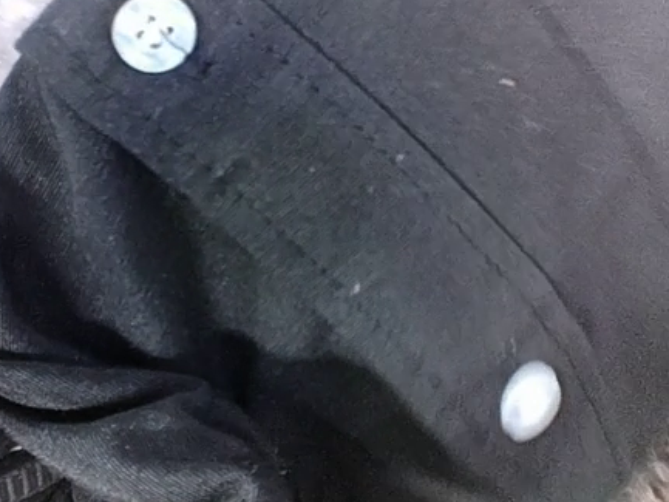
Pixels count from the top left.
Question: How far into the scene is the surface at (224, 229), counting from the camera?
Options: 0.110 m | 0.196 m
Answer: 0.110 m

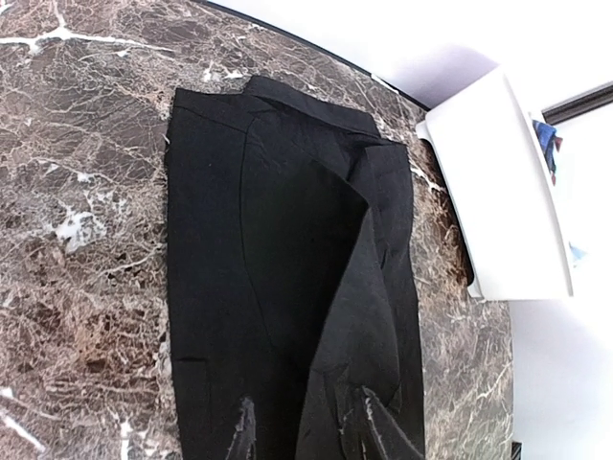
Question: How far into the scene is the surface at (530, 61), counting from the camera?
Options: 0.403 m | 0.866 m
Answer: 0.403 m

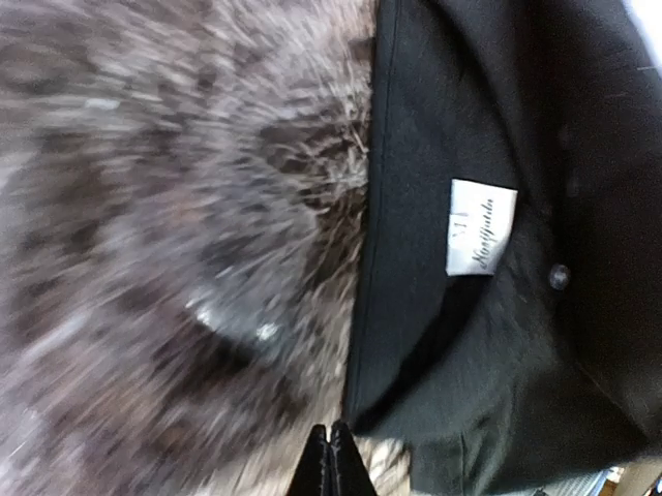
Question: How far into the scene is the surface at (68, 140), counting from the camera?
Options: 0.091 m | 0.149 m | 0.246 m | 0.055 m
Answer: 0.055 m

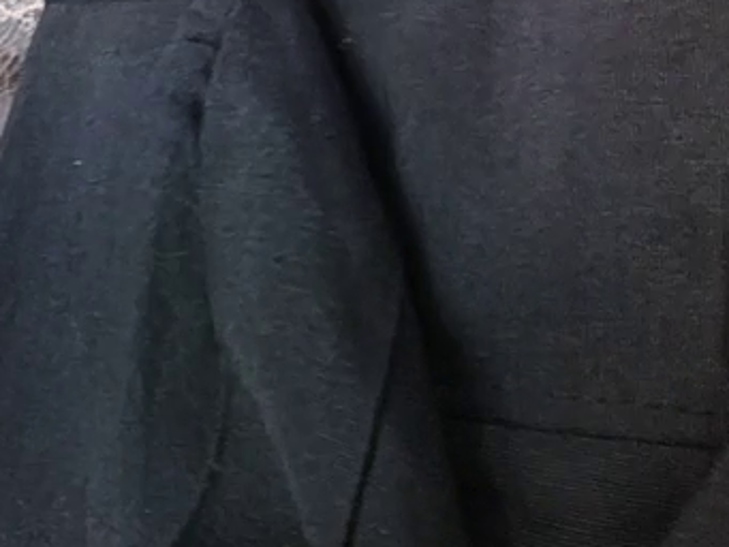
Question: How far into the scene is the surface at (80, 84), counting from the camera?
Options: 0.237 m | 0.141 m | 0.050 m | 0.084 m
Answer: 0.141 m

